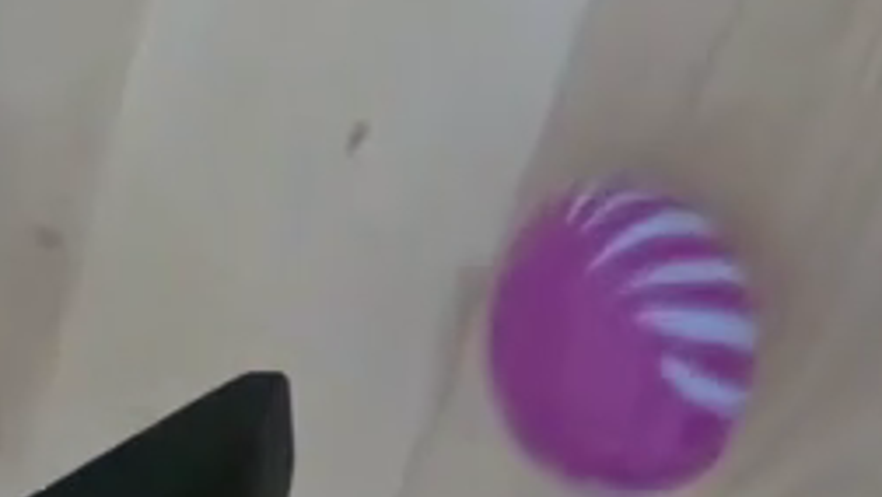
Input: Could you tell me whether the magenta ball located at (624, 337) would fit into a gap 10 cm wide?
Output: Yes
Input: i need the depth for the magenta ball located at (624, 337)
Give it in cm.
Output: About 18.7 cm from the camera.
